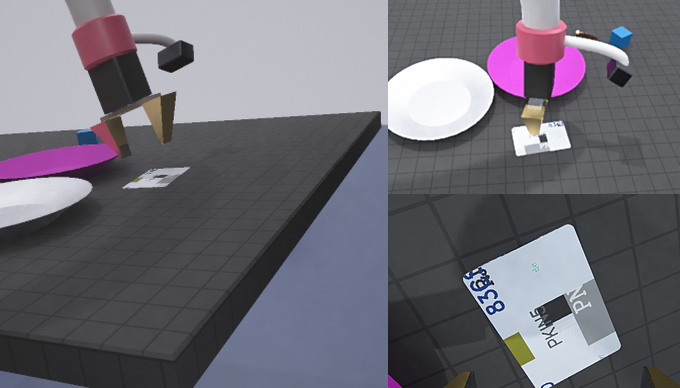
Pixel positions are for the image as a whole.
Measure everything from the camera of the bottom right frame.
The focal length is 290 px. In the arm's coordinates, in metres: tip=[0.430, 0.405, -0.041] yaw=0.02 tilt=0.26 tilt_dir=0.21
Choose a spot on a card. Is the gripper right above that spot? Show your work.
Card: pixel (546, 306)
Spot straight below the gripper: (541, 329)
Error right in the image: about 0.003 m
Error up in the image: about 0.013 m
Image right, in the arm's axes = (cos(yaw), sin(yaw)) = (cos(0.02), sin(0.02)) = (1.000, 0.020)
Image up, in the arm's axes = (-sin(yaw), cos(yaw)) = (-0.020, 1.000)
Move = error right * image right + error up * image up = 0.003 * (1.000, 0.020) + 0.013 * (-0.020, 1.000) = (0.003, 0.013) m
Goal = tip + move = (0.430, 0.405) + (0.003, 0.013) = (0.433, 0.418) m
Distance to move = sqrt(0.003^2 + 0.013^2) = 0.013 m
Lined up (within 0.02 m)? 0.013 < 0.02, so yes
